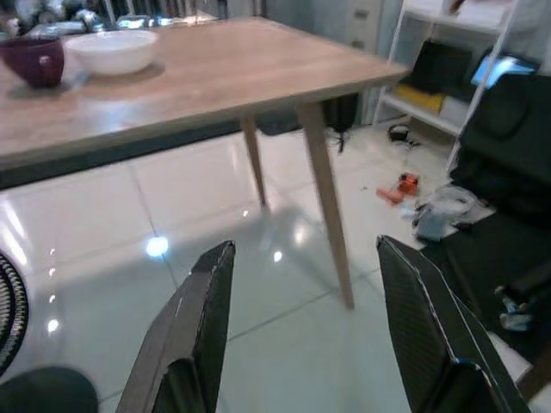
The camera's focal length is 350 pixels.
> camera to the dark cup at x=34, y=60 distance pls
Maybe 20.5 inches.
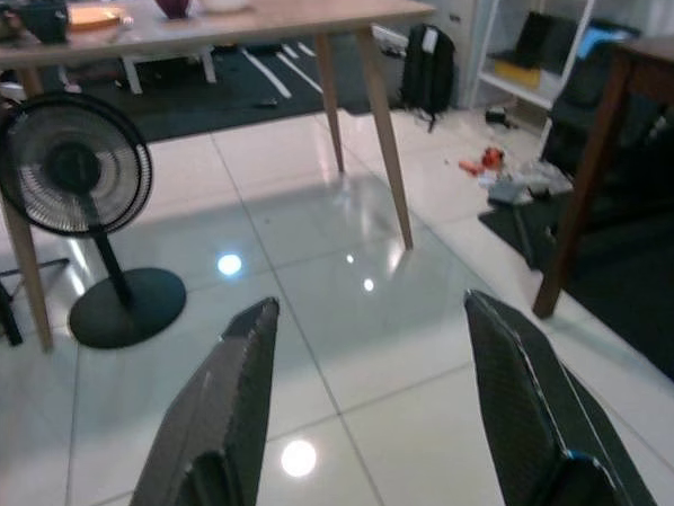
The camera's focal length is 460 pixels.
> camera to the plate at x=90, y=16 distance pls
Maybe 39.0 inches.
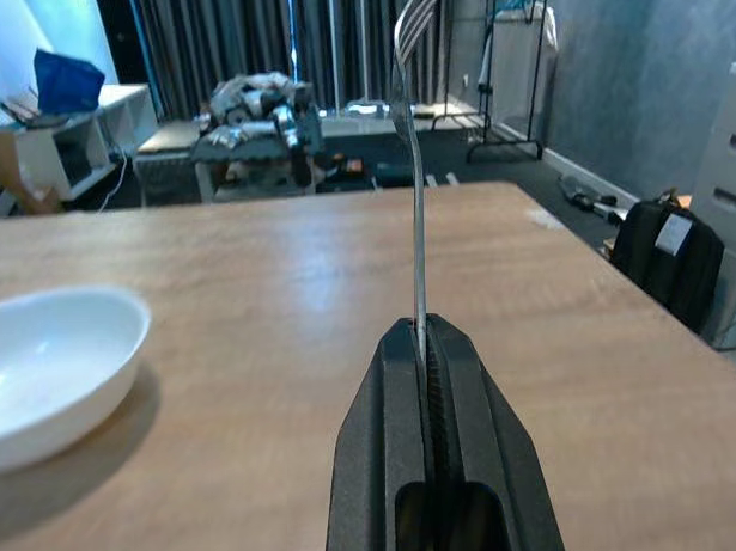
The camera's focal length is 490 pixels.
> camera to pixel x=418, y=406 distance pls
Maybe 2.9 inches.
